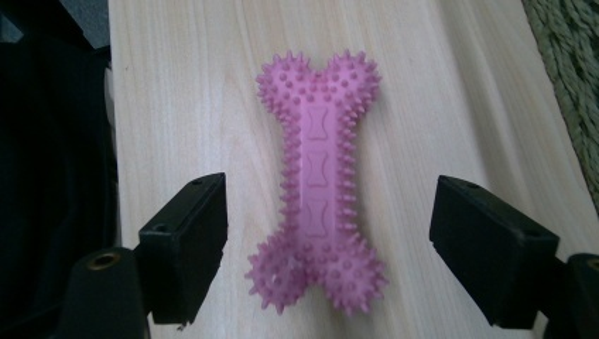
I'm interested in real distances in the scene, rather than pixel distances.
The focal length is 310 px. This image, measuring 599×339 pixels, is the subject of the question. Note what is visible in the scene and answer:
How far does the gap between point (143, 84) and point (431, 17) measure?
16.9cm

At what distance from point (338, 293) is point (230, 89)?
120 mm

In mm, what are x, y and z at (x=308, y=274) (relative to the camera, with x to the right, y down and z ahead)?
(4, 43, 124)

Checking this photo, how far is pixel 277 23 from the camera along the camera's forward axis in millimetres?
179

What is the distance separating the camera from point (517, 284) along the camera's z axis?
0.217 feet

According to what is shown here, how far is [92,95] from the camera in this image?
0.27 m

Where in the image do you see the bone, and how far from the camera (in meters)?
[315, 175], 0.131 meters

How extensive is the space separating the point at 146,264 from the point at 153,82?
14.2 centimetres

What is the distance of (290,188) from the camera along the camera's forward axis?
13.4 centimetres

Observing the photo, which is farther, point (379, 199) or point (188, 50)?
point (188, 50)

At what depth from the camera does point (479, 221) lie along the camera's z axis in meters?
0.08

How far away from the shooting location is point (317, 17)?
7.01 inches

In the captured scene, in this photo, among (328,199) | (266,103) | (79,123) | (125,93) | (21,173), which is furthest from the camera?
(79,123)

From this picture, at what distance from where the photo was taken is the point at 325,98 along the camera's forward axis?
138 mm

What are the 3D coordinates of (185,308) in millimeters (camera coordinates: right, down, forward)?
(-26, 32, 69)

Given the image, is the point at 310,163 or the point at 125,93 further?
the point at 125,93

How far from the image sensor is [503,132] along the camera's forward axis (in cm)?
15.5

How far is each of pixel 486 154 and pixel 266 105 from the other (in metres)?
0.11
